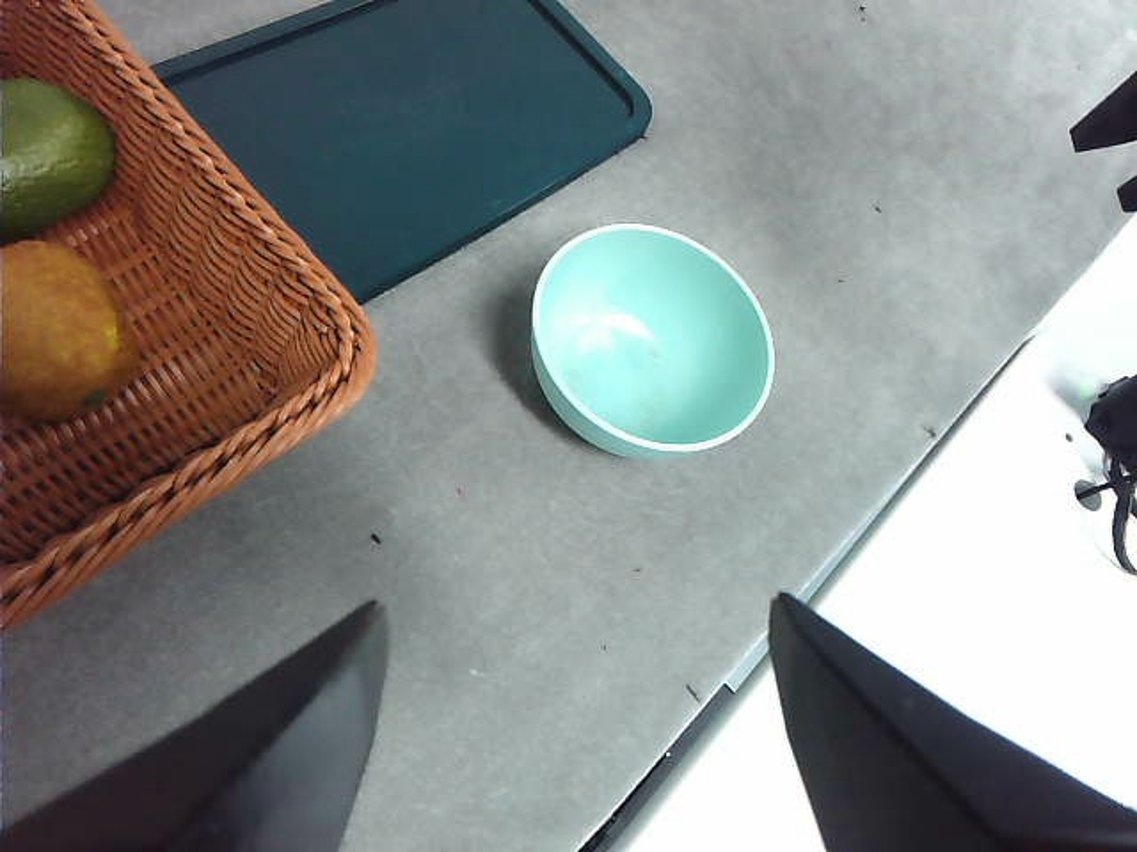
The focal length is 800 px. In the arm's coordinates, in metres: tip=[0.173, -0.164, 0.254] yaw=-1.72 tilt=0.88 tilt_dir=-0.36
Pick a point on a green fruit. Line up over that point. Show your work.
Green fruit: at (50, 151)
Where the gripper would land: (444, 774)
Gap right in the picture ~ -0.178 m
Gap up in the picture ~ 0.218 m
Picture right, in the arm's axes = (cos(yaw), sin(yaw)) = (cos(-1.72), sin(-1.72)) = (-0.149, -0.989)
Picture up, in the arm's axes = (-sin(yaw), cos(yaw)) = (0.989, -0.149)
Move = gap right * picture right + gap up * picture up = -0.178 * (-0.149, -0.989) + 0.218 * (0.989, -0.149) = (0.242, 0.144) m
Target = tip + move = (0.173, -0.164) + (0.242, 0.144) = (0.415, -0.020) m
Length of the move = sqrt(0.242**2 + 0.144**2) = 0.282 m
Lined up before the move (within 0.02 m)? 0.282 >= 0.02, so no
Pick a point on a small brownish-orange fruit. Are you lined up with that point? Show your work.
Small brownish-orange fruit: at (57, 329)
Where the gripper would land: (444, 774)
Gap right in the picture ~ -0.157 m
Gap up in the picture ~ 0.140 m
Picture right, in the arm's axes = (cos(yaw), sin(yaw)) = (cos(-1.72), sin(-1.72)) = (-0.149, -0.989)
Picture up, in the arm's axes = (-sin(yaw), cos(yaw)) = (0.989, -0.149)
Move = gap right * picture right + gap up * picture up = -0.157 * (-0.149, -0.989) + 0.140 * (0.989, -0.149) = (0.162, 0.134) m
Target = tip + move = (0.173, -0.164) + (0.162, 0.134) = (0.335, -0.030) m
Length of the move = sqrt(0.162**2 + 0.134**2) = 0.210 m
Lined up (within 0.02 m)? 0.210 >= 0.02, so no
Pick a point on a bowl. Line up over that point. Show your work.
Bowl: at (652, 338)
Where the gripper would land: (444, 774)
Gap right in the picture ~ 0.095 m
Gap up in the picture ~ 0.217 m
Picture right, in the arm's axes = (cos(yaw), sin(yaw)) = (cos(-1.72), sin(-1.72)) = (-0.149, -0.989)
Picture up, in the arm's axes = (-sin(yaw), cos(yaw)) = (0.989, -0.149)
Move = gap right * picture right + gap up * picture up = 0.095 * (-0.149, -0.989) + 0.217 * (0.989, -0.149) = (0.200, -0.126) m
Target = tip + move = (0.173, -0.164) + (0.200, -0.126) = (0.373, -0.290) m
Length of the move = sqrt(0.200**2 + (-0.126)**2) = 0.236 m
Lined up before the move (within 0.02 m)? 0.236 >= 0.02, so no
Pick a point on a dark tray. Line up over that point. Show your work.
Dark tray: at (391, 125)
Where the gripper would land: (444, 774)
Gap right in the picture ~ -0.055 m
Gap up in the picture ~ 0.324 m
Picture right, in the arm's axes = (cos(yaw), sin(yaw)) = (cos(-1.72), sin(-1.72)) = (-0.149, -0.989)
Picture up, in the arm's axes = (-sin(yaw), cos(yaw)) = (0.989, -0.149)
Move = gap right * picture right + gap up * picture up = -0.055 * (-0.149, -0.989) + 0.324 * (0.989, -0.149) = (0.329, 0.006) m
Target = tip + move = (0.173, -0.164) + (0.329, 0.006) = (0.502, -0.158) m
Length of the move = sqrt(0.329**2 + 0.006**2) = 0.329 m
Lined up before the move (within 0.02 m)? 0.329 >= 0.02, so no
